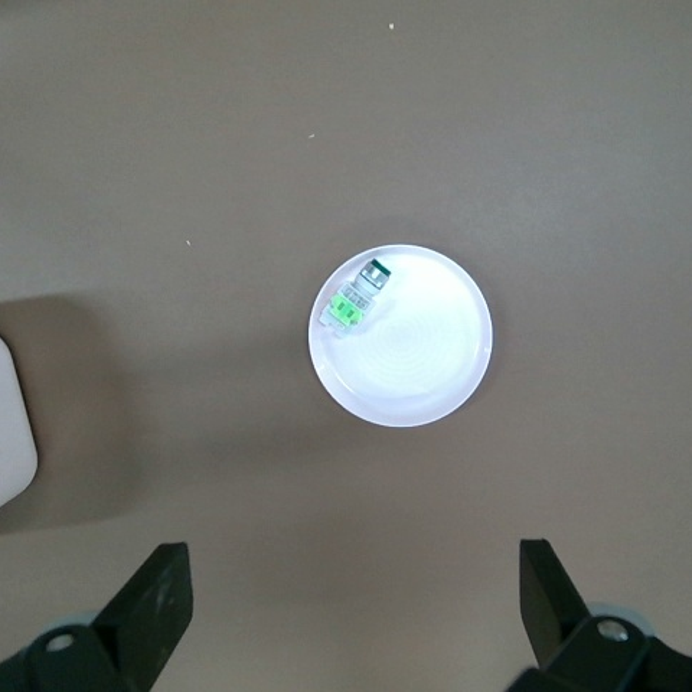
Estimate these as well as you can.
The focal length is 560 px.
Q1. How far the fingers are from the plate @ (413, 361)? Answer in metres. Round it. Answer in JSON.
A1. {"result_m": 0.42}

